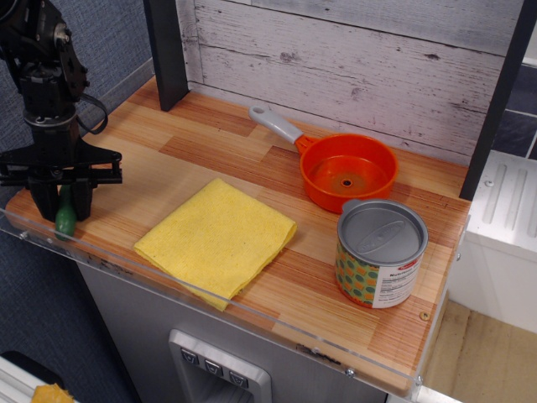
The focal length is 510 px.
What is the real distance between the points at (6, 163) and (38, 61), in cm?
9.1
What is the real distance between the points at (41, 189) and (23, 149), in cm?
3.7
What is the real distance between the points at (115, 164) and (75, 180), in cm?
3.7
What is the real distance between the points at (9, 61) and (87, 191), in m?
0.124
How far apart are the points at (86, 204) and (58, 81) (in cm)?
12.2
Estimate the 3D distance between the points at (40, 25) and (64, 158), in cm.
12.5
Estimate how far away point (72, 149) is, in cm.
42.3
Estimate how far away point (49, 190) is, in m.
0.460
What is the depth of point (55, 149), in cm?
41.8
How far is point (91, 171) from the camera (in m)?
0.447
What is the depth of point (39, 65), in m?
0.391
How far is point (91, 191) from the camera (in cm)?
44.9
